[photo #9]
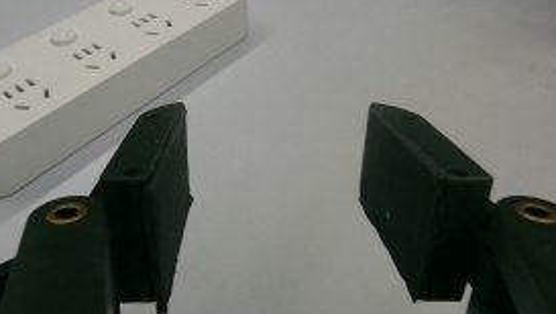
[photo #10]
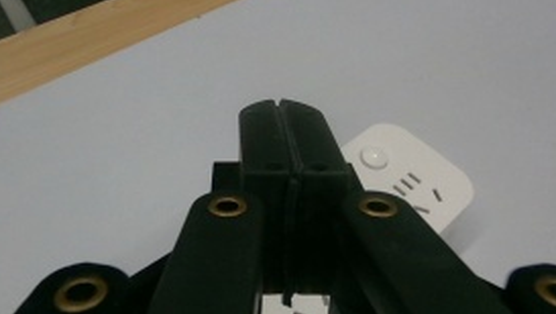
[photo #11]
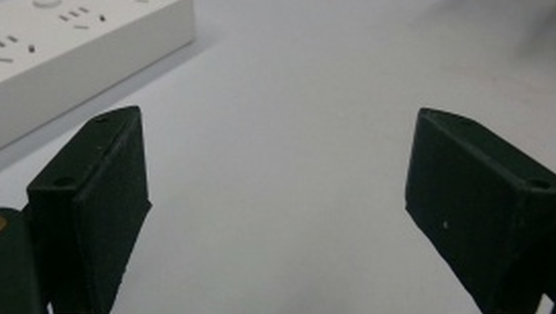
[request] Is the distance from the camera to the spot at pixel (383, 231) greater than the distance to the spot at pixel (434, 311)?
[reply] Yes
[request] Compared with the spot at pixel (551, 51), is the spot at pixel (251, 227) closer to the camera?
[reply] Yes
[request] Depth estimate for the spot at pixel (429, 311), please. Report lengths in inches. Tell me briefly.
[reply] It's about 6.2 inches away.
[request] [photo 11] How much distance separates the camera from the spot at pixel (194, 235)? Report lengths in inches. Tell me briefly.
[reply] Approximately 6.7 inches.
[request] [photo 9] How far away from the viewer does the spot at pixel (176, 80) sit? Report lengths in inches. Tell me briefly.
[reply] Roughly 10.5 inches from the viewpoint.
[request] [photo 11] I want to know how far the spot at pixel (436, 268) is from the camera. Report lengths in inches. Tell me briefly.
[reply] Somewhere near 6.7 inches.
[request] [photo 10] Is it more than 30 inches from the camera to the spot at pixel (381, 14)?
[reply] No
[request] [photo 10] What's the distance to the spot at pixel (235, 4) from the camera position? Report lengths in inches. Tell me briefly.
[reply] 15.0 inches or so.
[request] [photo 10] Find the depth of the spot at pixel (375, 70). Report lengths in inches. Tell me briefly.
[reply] Its depth is about 13.4 inches.
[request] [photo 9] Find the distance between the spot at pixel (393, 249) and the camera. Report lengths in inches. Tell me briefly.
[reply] I'd say 3.8 inches.
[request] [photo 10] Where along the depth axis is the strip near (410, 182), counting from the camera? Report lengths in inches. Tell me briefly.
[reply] Maybe 9.4 inches.
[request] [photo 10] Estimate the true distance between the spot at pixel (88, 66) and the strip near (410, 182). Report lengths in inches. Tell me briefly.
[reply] About 9.4 inches, straight-line.
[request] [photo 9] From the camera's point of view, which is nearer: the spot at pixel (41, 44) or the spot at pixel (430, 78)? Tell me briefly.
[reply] The spot at pixel (41, 44), by the look of it.
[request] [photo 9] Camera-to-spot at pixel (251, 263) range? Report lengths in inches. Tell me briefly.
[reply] Close to 7.5 inches.
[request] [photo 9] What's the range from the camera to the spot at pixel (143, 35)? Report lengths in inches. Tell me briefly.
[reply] 9.9 inches.
